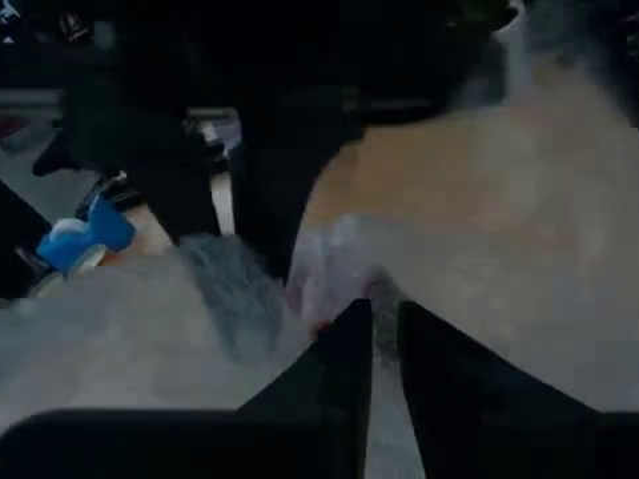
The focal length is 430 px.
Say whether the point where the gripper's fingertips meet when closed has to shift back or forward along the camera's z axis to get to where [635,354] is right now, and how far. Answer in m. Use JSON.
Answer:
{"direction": "forward", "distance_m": 0.119}

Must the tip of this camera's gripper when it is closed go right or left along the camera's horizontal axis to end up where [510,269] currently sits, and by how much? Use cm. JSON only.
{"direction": "right", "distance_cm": 12.1}

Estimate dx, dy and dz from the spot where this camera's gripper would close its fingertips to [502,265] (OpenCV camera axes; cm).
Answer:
(11.8, -0.1, 19.9)

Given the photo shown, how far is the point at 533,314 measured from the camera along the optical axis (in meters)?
0.27

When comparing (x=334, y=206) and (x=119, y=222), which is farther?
(x=119, y=222)

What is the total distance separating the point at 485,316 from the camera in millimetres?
286

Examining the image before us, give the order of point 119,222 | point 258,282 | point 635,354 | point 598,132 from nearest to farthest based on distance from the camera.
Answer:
point 258,282, point 635,354, point 598,132, point 119,222

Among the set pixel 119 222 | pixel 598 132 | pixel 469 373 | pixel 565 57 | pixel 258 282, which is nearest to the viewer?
pixel 469 373

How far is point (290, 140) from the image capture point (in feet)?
0.40

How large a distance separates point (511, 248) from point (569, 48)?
0.29 m

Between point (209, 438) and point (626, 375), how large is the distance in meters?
0.26

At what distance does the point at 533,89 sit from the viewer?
434 millimetres

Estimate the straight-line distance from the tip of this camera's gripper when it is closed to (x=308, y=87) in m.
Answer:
0.06

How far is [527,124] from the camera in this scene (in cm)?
40.0

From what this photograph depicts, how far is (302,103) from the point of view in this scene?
4.51 inches

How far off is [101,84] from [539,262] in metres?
0.29

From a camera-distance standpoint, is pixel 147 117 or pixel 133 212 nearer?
pixel 147 117

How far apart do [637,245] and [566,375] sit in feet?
0.35

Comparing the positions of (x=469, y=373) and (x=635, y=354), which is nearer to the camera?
(x=469, y=373)

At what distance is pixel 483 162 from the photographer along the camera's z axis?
1.285 feet

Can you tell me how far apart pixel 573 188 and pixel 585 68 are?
6.99 inches

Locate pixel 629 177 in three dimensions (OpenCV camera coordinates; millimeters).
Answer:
(232, -46, 309)

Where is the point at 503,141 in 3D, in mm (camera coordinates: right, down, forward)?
(175, -93, 400)

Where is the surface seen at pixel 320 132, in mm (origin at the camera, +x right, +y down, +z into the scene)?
(0, -30, 122)

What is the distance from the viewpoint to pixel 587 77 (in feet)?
1.34

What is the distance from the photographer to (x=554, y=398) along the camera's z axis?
0.192 ft

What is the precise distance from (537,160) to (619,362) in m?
0.19
